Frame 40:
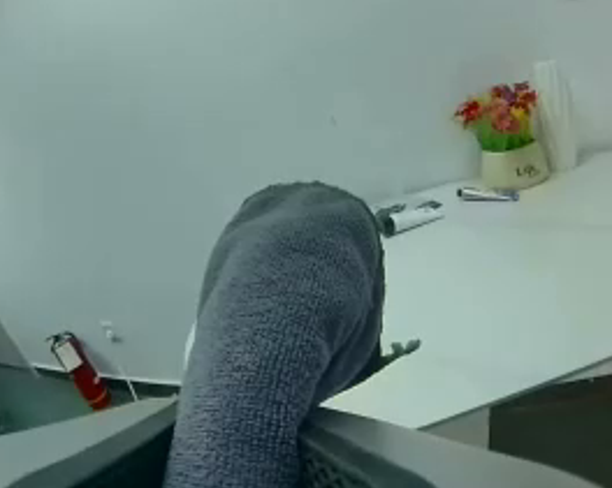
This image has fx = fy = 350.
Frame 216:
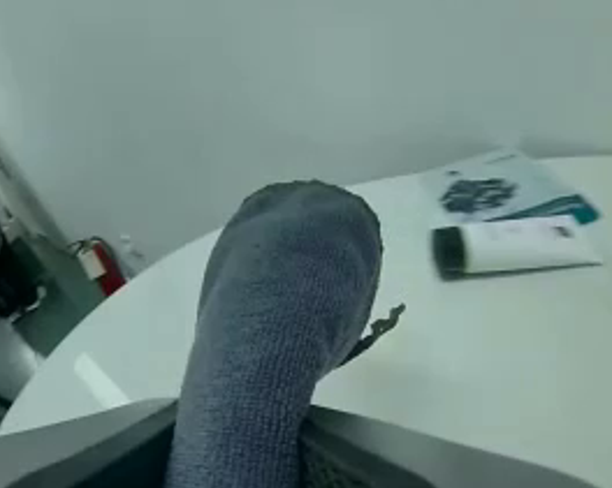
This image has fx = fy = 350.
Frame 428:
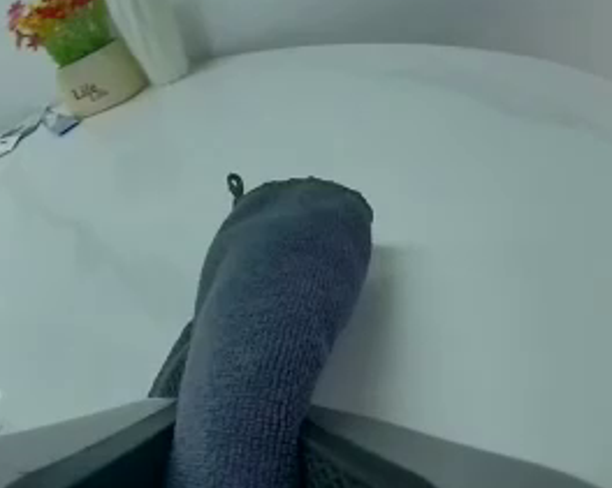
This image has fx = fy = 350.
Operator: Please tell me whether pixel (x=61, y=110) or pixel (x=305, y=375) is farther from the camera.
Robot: pixel (x=61, y=110)
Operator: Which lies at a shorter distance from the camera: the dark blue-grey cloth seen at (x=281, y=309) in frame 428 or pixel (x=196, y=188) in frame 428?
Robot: the dark blue-grey cloth seen at (x=281, y=309) in frame 428
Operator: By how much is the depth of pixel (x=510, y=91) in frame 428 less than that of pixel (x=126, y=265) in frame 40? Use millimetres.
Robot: 975 mm
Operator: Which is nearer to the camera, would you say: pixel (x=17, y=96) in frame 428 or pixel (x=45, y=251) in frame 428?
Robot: pixel (x=45, y=251) in frame 428
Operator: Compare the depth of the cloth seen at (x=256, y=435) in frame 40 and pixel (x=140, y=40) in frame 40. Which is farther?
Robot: pixel (x=140, y=40) in frame 40
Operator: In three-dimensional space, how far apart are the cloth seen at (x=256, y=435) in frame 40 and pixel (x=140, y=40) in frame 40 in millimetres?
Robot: 1028 mm
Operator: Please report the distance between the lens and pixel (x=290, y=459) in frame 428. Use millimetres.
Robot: 82 mm
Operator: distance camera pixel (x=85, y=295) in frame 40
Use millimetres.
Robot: 1381 mm
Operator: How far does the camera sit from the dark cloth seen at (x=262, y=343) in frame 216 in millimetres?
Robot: 86 mm
